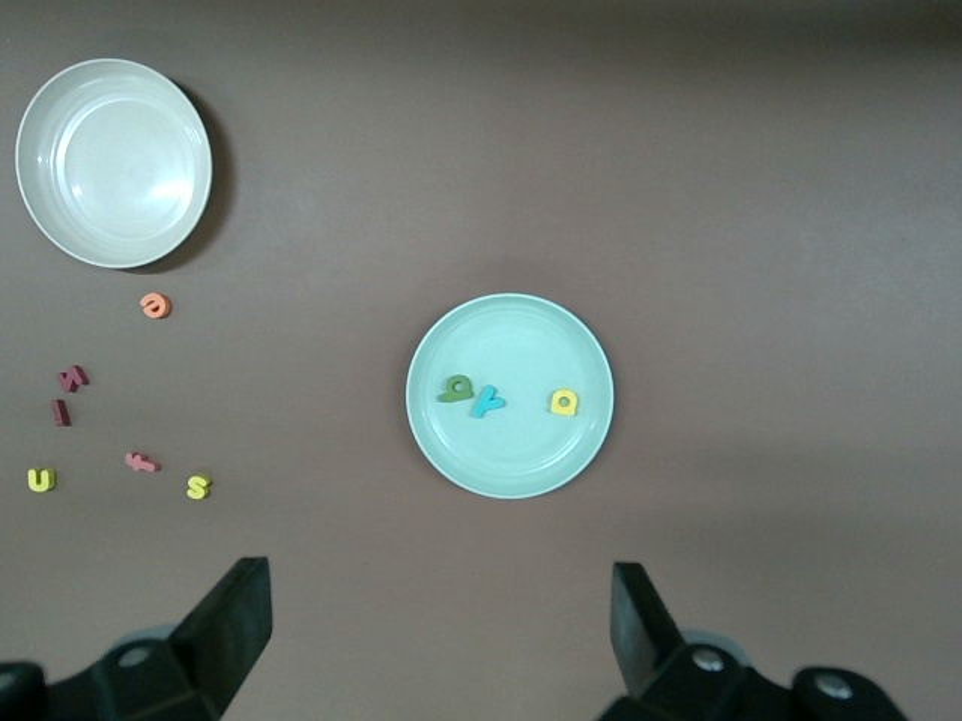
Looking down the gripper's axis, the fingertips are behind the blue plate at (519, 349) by 41 cm.
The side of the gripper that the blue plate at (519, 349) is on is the right.
